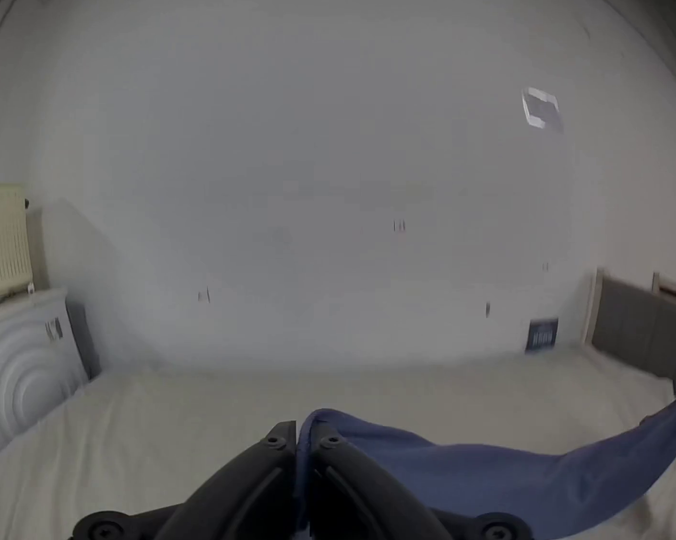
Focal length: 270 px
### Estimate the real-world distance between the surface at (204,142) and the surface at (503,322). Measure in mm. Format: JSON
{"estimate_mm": 1212}

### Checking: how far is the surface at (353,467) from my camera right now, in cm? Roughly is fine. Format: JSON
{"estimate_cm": 7}

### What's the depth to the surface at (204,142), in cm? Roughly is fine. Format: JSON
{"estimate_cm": 77}

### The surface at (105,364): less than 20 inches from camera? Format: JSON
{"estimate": false}

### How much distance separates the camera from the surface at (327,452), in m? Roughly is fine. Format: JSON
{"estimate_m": 0.08}

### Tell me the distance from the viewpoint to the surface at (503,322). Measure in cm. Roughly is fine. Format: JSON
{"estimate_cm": 89}

